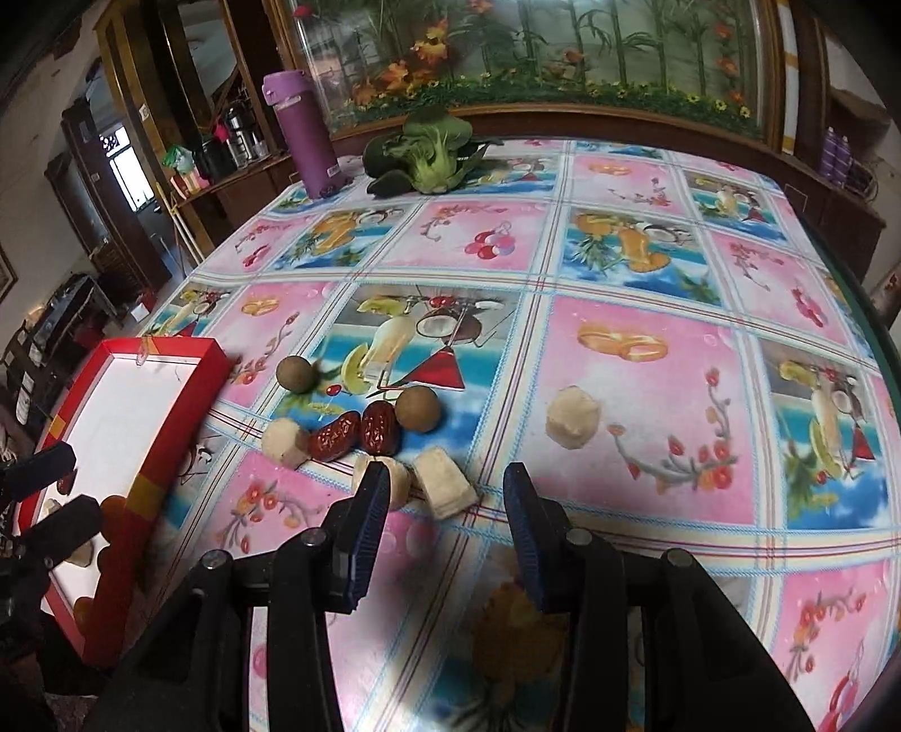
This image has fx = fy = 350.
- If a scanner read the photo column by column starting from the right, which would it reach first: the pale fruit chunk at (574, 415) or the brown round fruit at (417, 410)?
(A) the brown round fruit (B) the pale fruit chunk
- B
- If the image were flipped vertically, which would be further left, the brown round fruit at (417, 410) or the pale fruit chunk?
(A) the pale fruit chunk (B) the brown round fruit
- B
